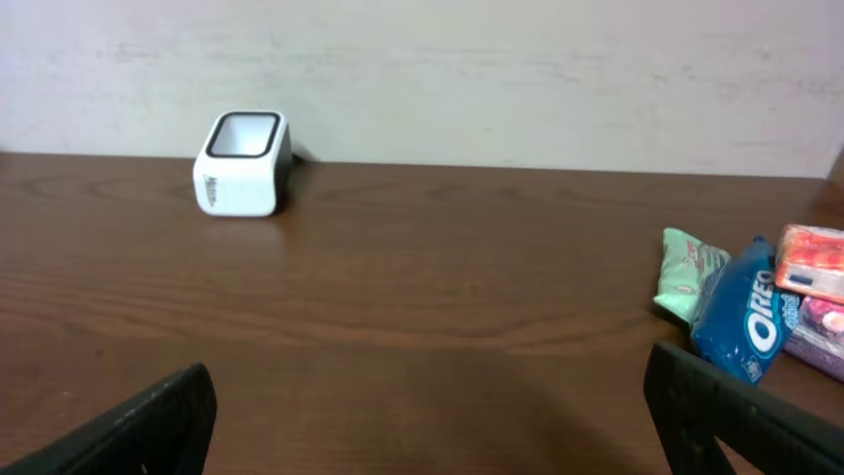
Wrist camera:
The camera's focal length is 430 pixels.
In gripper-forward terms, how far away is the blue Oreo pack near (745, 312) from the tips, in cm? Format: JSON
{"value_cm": 17.8}

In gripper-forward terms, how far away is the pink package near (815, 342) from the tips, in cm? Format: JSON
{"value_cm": 17.1}

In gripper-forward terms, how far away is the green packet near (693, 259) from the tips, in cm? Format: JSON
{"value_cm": 25.8}

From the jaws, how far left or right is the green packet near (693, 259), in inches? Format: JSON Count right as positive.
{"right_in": 9.4}

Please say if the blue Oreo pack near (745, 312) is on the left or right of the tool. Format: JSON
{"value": "right"}

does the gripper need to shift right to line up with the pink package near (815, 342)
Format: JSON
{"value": true}

